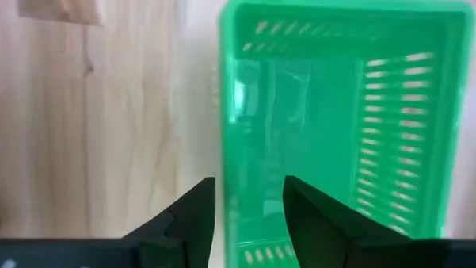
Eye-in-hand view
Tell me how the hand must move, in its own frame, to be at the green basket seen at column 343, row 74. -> Move the gripper 0.073 meters right, 0.039 meters up and 0.089 meters forward.
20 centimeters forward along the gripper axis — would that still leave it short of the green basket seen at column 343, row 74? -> no
